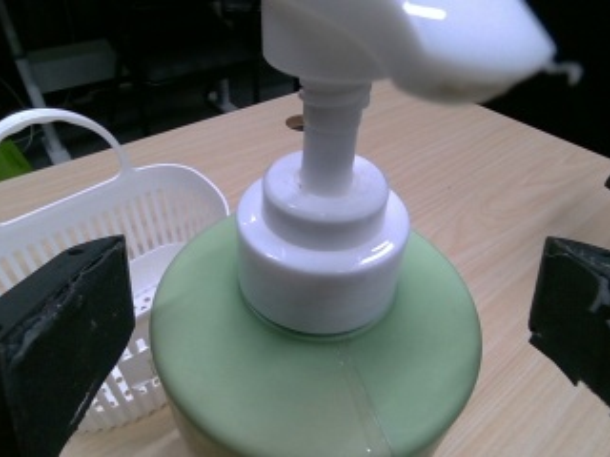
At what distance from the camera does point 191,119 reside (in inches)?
72.13

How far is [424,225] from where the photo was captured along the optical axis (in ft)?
1.340

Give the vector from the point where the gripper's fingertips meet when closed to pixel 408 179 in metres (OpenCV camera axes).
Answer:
(0.109, -0.062, 0.352)

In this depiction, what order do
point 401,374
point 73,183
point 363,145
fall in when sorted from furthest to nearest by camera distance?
1. point 363,145
2. point 73,183
3. point 401,374

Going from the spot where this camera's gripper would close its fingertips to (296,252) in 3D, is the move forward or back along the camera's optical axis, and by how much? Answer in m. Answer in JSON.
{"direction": "back", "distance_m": 0.042}

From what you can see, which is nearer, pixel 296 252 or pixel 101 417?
pixel 296 252

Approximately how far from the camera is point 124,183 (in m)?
0.277

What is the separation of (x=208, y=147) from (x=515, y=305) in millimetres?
372

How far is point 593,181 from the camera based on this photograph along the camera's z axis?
0.481 meters

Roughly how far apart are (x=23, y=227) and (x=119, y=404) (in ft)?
0.392

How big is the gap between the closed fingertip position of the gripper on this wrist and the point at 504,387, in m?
0.235

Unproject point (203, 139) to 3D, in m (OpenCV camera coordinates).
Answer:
(-0.129, -0.112, 0.519)

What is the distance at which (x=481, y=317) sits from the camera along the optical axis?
327mm

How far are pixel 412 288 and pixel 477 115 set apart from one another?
56.8 cm

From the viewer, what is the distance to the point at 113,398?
0.745 ft

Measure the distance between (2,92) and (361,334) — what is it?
83.41 inches

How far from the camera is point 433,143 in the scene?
0.530 meters

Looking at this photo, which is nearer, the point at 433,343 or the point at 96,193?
the point at 433,343

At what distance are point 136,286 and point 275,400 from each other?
27.0 cm

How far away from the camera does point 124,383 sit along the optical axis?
22.1cm

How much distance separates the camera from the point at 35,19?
149.1cm

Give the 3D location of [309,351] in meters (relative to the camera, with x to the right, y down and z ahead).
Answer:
(0.001, 0.024, 0.081)

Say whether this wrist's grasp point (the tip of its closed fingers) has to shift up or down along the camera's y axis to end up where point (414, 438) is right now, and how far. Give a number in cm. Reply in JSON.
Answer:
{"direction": "down", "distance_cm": 3.4}

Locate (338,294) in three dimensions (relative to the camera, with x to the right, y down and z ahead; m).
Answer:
(0.006, 0.013, 0.081)

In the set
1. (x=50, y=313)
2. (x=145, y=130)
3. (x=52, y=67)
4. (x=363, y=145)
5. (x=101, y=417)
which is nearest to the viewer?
(x=50, y=313)

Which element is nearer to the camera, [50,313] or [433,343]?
[50,313]
